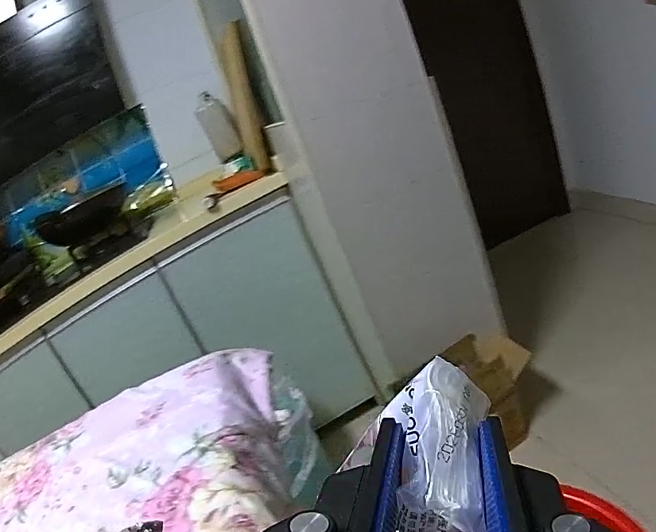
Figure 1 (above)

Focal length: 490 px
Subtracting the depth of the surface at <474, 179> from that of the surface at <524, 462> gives -105 cm.
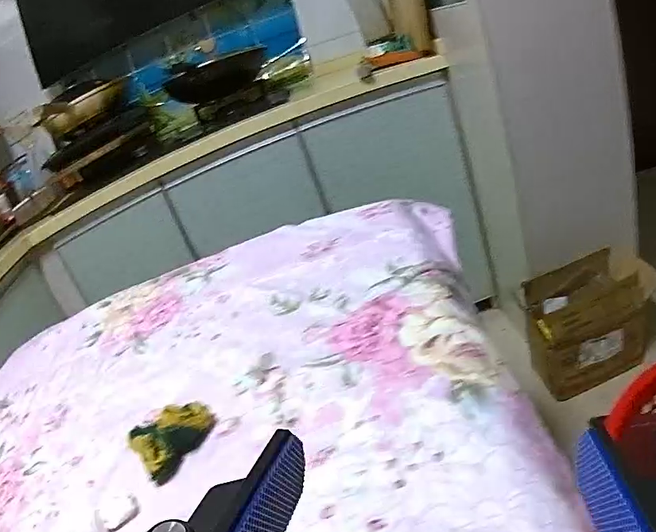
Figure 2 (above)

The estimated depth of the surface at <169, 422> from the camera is 33 cm.
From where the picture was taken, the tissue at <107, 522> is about 30 cm away.
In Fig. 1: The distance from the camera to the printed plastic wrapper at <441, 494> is 10 cm.
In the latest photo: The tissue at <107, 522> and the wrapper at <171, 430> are 9 cm apart.
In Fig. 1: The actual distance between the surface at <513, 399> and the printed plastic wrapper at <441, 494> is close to 109 cm.
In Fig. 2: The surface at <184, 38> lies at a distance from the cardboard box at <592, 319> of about 153 cm.
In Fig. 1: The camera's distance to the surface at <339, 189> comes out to 100 cm.
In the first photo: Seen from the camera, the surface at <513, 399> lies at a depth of 107 cm.
